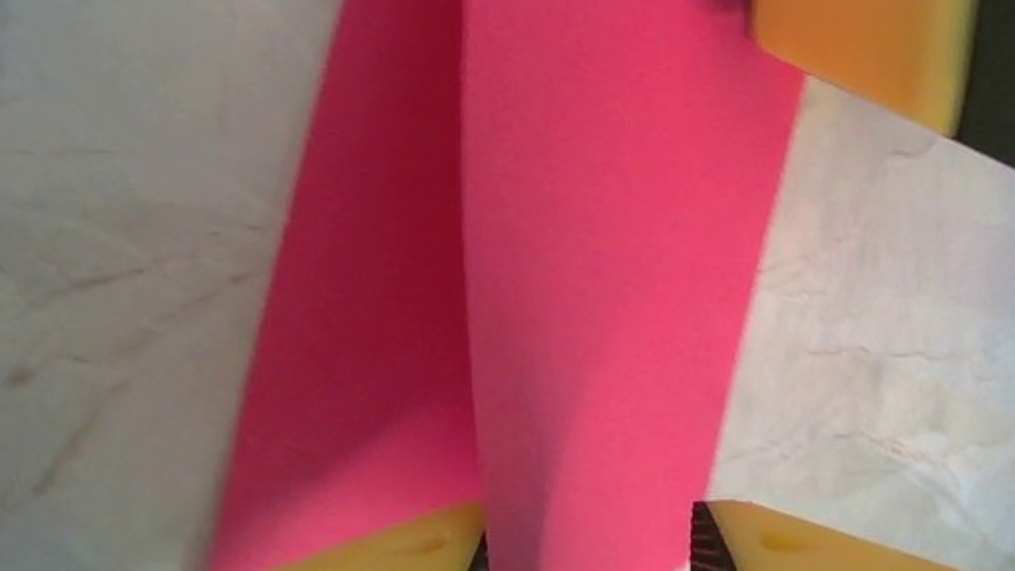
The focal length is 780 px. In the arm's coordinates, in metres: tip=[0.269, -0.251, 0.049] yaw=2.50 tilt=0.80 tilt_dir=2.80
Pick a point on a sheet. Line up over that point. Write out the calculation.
Sheet: at (608, 160)
Where the gripper would land: (447, 445)
Offset right in the picture: about 0.032 m
Offset up in the picture: about 0.039 m
Picture right, in the arm's axes = (cos(yaw), sin(yaw)) = (cos(2.50), sin(2.50)) = (-0.801, 0.598)
Picture up, in the arm's axes = (-sin(yaw), cos(yaw)) = (-0.598, -0.801)
Move = offset right * picture right + offset up * picture up = 0.032 * (-0.801, 0.598) + 0.039 * (-0.598, -0.801) = (-0.049, -0.012) m
Goal = tip + move = (0.269, -0.251) + (-0.049, -0.012) = (0.220, -0.263) m
Length of the move = sqrt((-0.049)^2 + (-0.012)^2) = 0.050 m
Lined up to begin with (within 0.02 m)? 0.050 >= 0.02, so no
